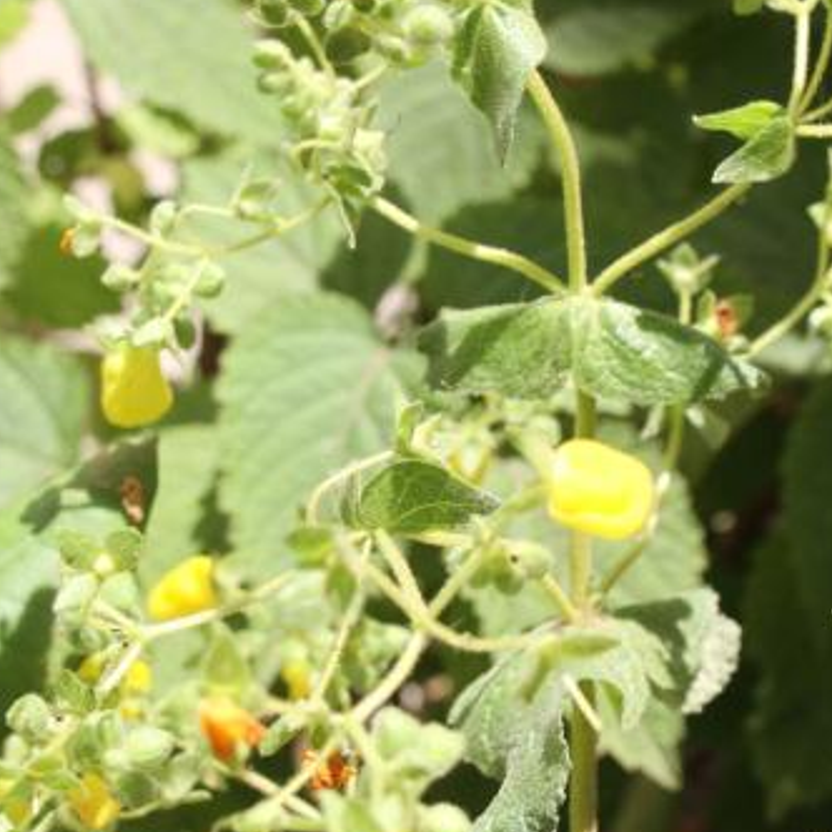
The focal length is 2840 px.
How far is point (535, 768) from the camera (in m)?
0.315
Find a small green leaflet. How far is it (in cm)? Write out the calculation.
Position in the image: (582, 354)
Edges: (422, 342), (763, 377)
Apparent size = √((763 - 422)² + (377 - 342)²) = 343 px
True size ≈ 3.9 cm
Depth = focal length × true size / apparent size = 2840 × 3.9 / 343 = 32.3 cm
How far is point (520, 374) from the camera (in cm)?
32.5
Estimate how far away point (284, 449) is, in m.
0.391
